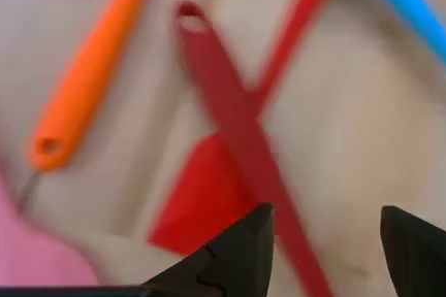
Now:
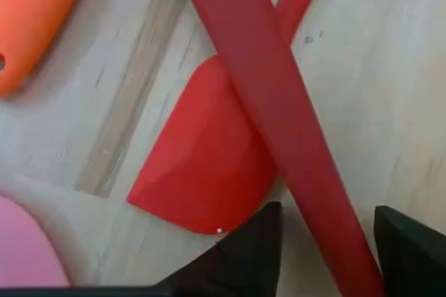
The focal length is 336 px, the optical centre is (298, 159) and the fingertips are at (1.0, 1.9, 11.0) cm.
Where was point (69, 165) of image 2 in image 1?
[104, 219]
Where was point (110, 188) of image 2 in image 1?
[134, 232]
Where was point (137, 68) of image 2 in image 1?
[150, 147]
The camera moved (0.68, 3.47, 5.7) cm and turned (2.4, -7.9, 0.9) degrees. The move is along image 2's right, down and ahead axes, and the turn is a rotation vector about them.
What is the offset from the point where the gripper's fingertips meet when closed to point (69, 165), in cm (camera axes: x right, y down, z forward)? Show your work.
Match in image 1: (104, 219)
Lens distortion: small
Corrected for the turn = (104, 219) rotated by (-2.4, 7.9, -0.9) degrees = (161, 232)
Parallax in x = 161 − 69 = 92 px
Pixels from centre = 161 − 298 = -137 px
Depth = (focal length × move right − pixels from centre × move ahead) / parallax = (336 × 0.68 − (-137) × 5.7) / 92 = (228.48 − (-780.9)) / 92 = 1009.38 / 92 = 11.0 cm
Right of the camera = (x − centre x) × depth / focal length = (69 − 298) × 11.0 / 336 = -7.5 cm
Down from the camera = (y − centre y) × depth / focal length = (165 − 159) × 11.0 / 336 = 0.2 cm
From the fingertips = (right, down, depth) − fingertips = (-7.5, 0.2, 11.0) − (1.0, 1.9, 11.0) = (-8.5, -1.7, 0.0) cm
Would the fingertips close on that exact spot? no
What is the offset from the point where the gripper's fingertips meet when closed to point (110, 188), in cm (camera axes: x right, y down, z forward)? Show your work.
Match in image 1: (134, 232)
Lens distortion: small
Corrected for the turn = (134, 232) rotated by (-2.4, 7.9, -0.9) degrees = (188, 245)
Parallax in x = 188 − 110 = 78 px
Pixels from centre = 188 − 298 = -110 px
Depth = (focal length × move right − pixels from centre × move ahead) / parallax = (336 × 0.68 − (-110) × 5.7) / 78 = (228.48 − (-627)) / 78 = 855.48 / 78 = 11.0 cm
Right of the camera = (x − centre x) × depth / focal length = (110 − 298) × 11.0 / 336 = -6.2 cm
Down from the camera = (y − centre y) × depth / focal length = (188 − 159) × 11.0 / 336 = 0.9 cm
From the fingertips = (right, down, depth) − fingertips = (-6.2, 0.9, 11.0) − (1.0, 1.9, 11.0) = (-7.2, -1.0, 0.0) cm
Would the fingertips close on that exact spot? no
